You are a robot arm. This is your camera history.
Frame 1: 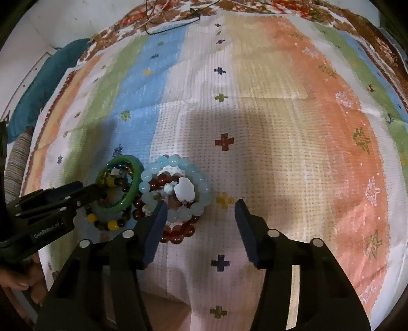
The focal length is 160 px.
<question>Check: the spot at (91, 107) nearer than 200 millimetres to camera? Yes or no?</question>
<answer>No.</answer>
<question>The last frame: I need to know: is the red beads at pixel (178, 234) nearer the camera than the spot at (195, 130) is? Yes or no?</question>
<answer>Yes.</answer>
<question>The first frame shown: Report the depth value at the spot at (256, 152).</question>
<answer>145 millimetres.</answer>
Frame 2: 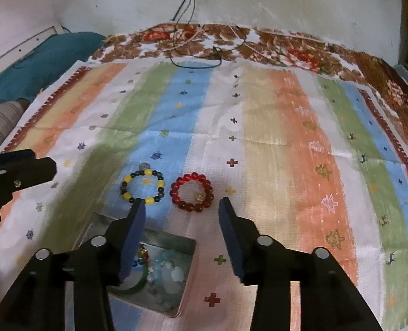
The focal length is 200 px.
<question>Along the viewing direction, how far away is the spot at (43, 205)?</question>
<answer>275 millimetres.</answer>
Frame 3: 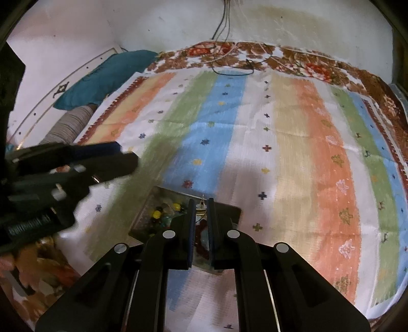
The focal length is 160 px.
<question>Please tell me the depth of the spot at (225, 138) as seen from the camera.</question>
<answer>358 millimetres.</answer>
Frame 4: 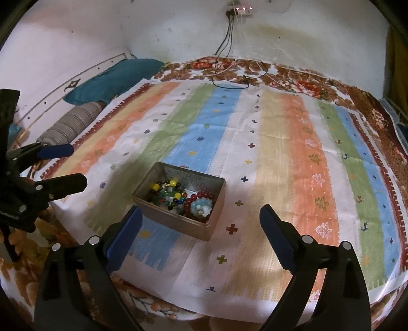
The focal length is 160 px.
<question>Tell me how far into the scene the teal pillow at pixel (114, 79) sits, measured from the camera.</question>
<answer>720 millimetres.</answer>
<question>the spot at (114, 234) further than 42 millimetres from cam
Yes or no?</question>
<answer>Yes.</answer>
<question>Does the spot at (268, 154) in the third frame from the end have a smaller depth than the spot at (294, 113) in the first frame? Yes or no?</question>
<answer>No.</answer>
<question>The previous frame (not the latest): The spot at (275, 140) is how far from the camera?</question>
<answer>328 millimetres.</answer>
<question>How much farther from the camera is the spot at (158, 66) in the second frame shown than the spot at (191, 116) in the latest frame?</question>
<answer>105 millimetres.</answer>
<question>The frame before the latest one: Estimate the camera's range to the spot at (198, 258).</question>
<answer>212 millimetres.</answer>
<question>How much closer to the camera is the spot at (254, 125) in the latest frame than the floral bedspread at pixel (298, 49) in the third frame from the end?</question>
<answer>218 millimetres.</answer>
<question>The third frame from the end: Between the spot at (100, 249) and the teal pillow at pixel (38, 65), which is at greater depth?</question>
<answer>The teal pillow at pixel (38, 65).</answer>
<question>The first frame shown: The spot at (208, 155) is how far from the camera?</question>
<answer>156 millimetres.</answer>
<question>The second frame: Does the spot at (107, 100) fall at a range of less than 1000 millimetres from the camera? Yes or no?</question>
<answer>Yes.</answer>
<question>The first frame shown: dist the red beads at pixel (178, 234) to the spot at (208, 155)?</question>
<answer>81 millimetres.</answer>
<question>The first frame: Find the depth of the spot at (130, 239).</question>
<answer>70 millimetres.</answer>
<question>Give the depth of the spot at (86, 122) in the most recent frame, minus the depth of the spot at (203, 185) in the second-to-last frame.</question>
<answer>279 millimetres.</answer>
